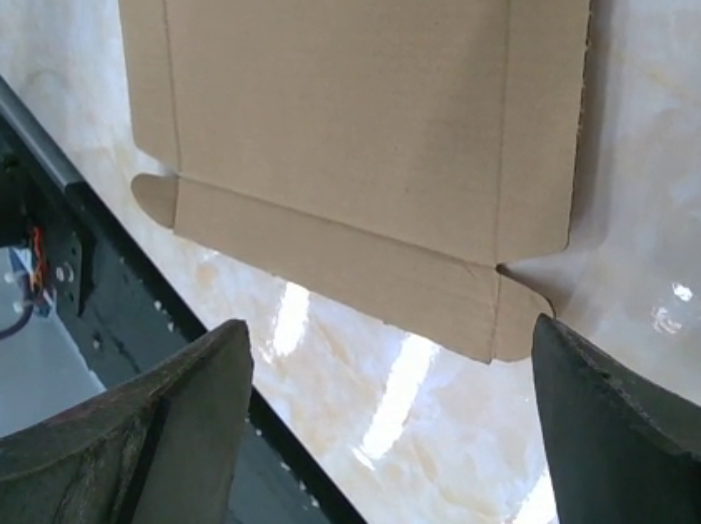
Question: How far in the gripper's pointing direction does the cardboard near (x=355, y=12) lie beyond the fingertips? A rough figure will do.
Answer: 12 centimetres.

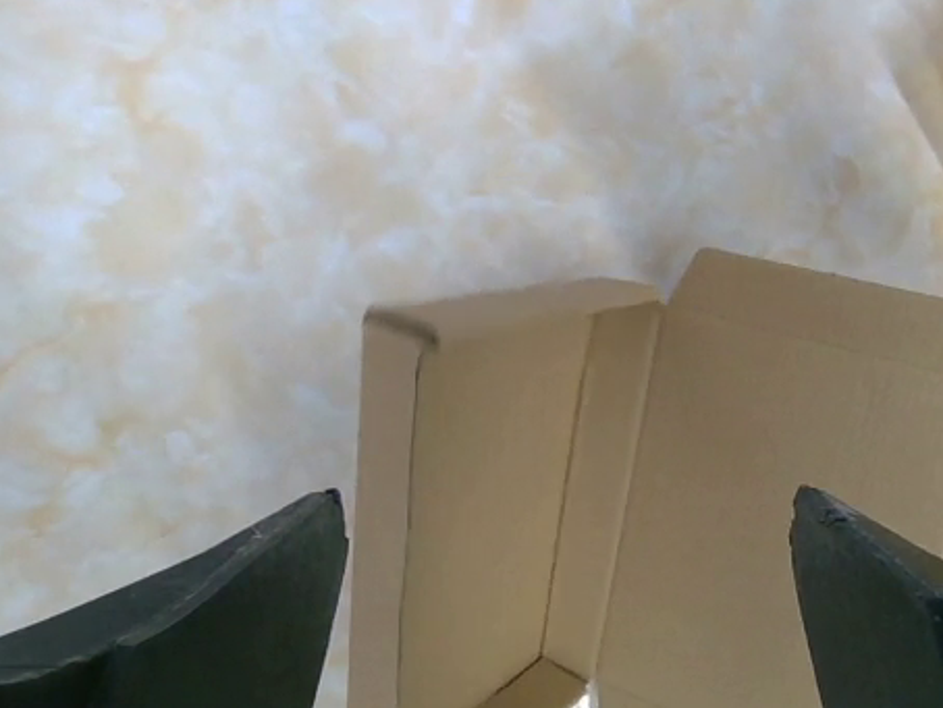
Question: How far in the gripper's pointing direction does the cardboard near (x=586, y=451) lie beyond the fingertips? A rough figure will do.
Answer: 14 centimetres.

